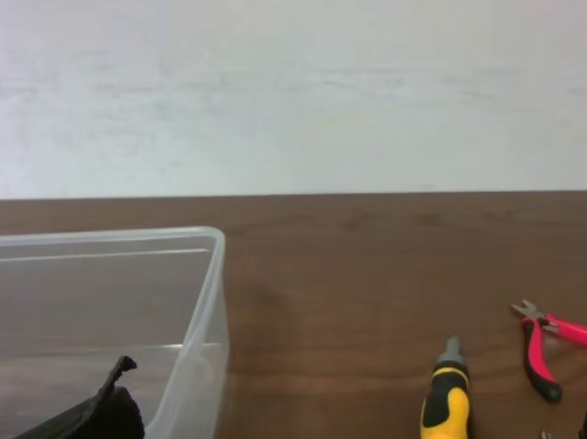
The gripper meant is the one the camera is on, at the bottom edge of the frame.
**In this wrist-cam shot, is the yellow-handled screwdriver located at (445, 405) on the left or the right side of the fingers?**
right

**How far must the jaws travel forward to reach the level of the yellow-handled screwdriver located at (445, 405), in inches? Digits only.**
5.5

